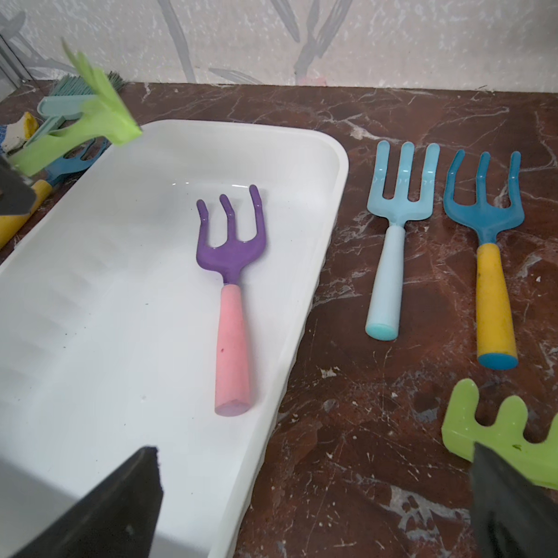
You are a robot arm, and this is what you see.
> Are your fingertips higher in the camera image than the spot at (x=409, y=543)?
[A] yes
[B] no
A
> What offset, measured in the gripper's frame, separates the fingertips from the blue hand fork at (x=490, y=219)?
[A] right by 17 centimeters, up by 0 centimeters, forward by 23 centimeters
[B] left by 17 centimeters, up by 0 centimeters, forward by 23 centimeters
A
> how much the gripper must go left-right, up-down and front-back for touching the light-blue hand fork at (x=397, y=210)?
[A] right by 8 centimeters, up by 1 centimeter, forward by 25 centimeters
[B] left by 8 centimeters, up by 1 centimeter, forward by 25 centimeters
A
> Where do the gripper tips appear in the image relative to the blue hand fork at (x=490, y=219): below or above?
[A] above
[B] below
B
